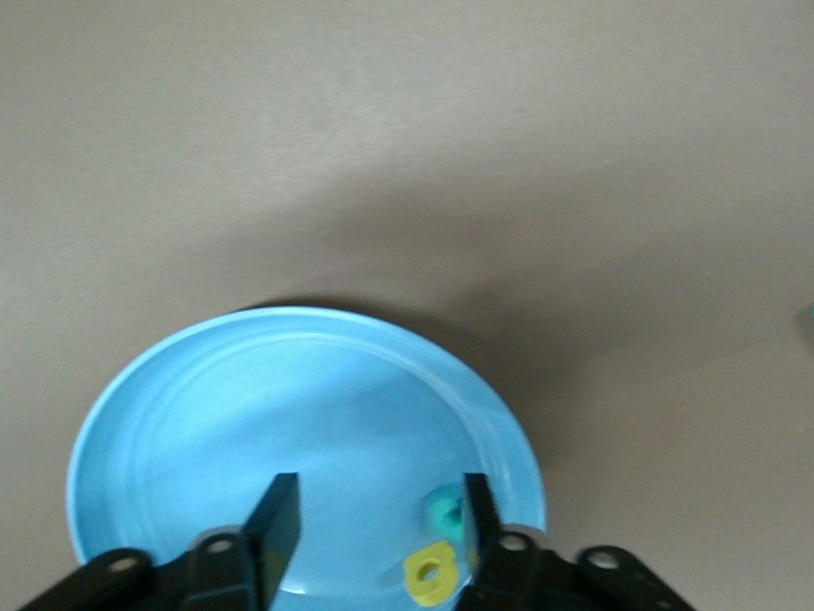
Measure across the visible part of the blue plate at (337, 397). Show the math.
Real span ~ 18.2 cm
Edge pixels: (71, 458), (534, 458)
Span in the image = 534 - 71 = 463 px
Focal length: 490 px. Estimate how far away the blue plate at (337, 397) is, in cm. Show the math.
Depth = focal length * real span / span in the image = 490 * 18.2 / 463 = 19.3 cm
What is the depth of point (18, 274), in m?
0.20
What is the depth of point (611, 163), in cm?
19.2
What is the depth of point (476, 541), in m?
0.12
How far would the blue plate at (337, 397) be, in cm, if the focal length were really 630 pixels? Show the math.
Depth = focal length * real span / span in the image = 630 * 18.2 / 463 = 24.8 cm
